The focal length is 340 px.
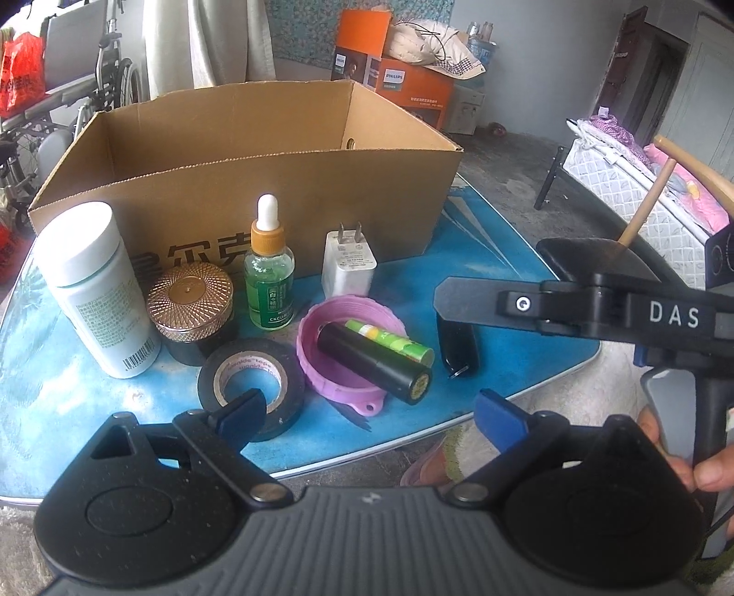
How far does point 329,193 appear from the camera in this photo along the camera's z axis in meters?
0.216

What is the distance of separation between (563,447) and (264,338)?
20.6 centimetres

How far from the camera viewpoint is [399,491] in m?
0.061

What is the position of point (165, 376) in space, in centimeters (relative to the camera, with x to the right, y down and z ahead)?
(-14.0, 4.2, 20.3)

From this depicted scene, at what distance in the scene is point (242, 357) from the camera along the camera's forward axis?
0.692 ft

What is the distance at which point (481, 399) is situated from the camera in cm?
12.7

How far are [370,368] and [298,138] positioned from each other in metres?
0.321

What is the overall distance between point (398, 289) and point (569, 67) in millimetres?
3278

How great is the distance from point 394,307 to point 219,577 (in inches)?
9.94

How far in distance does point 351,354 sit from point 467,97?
2309mm

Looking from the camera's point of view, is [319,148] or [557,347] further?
[319,148]

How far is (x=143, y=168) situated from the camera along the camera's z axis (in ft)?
1.001

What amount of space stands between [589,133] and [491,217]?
1.238 metres

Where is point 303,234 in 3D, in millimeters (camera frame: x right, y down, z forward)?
(-46, -56, 235)

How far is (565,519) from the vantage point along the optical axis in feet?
0.153

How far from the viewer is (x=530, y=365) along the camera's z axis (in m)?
0.265

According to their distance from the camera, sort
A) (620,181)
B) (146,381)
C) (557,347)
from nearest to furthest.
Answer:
1. (146,381)
2. (557,347)
3. (620,181)

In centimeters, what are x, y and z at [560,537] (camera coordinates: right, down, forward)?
(3.3, 3.8, 4.2)

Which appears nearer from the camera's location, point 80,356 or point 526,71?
point 80,356

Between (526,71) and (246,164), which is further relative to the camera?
(526,71)

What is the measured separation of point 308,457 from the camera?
0.631ft

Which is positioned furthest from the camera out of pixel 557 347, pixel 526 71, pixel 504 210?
pixel 526 71

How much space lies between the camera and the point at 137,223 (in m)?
0.164
